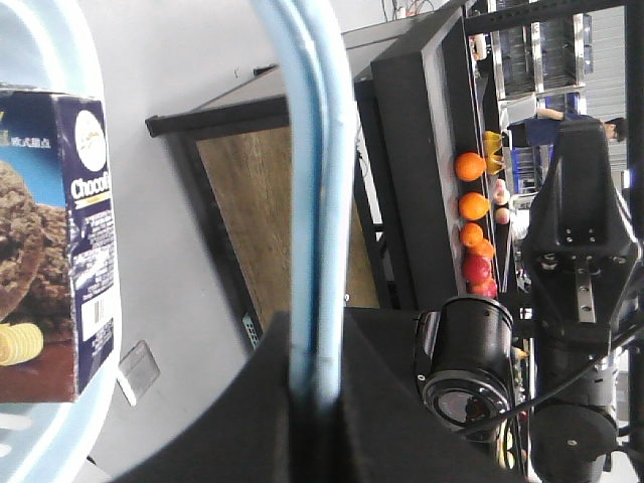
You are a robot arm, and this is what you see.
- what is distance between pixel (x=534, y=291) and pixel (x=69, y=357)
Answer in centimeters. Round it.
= 27
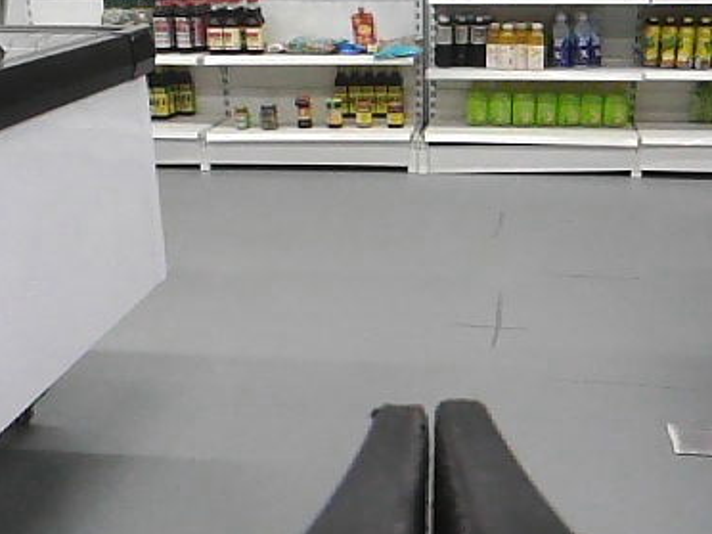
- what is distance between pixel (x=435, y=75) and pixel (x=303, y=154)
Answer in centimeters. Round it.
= 65
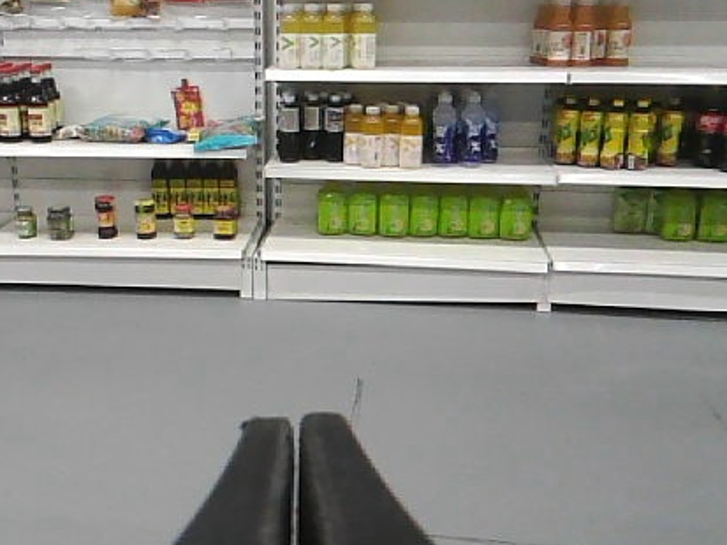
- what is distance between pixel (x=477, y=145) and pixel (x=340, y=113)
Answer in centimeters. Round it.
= 41
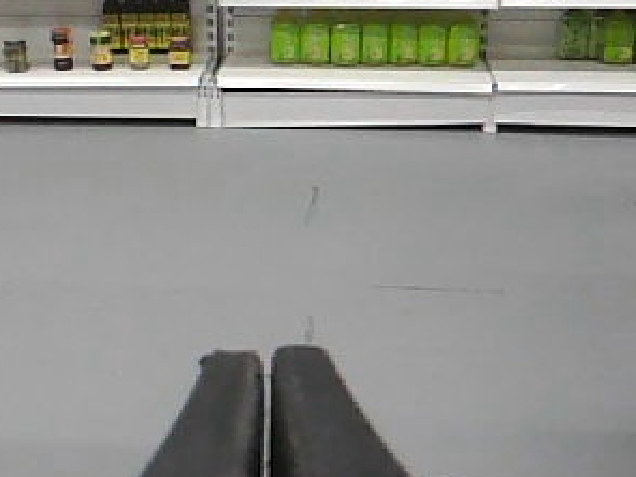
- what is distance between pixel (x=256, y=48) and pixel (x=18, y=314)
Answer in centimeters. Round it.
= 171
